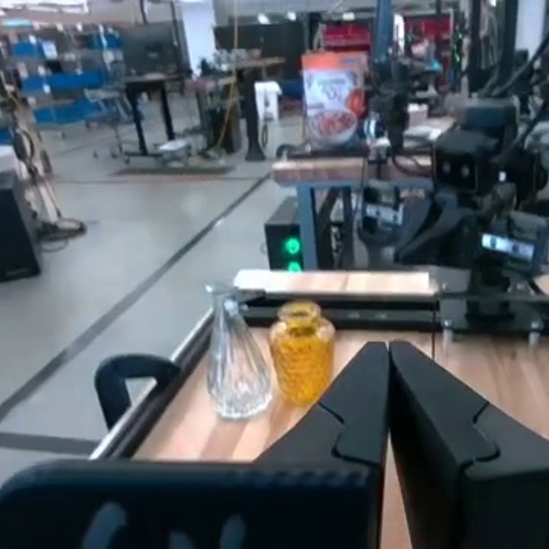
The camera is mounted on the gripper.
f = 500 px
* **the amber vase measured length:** 112 mm
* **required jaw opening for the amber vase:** 66 mm
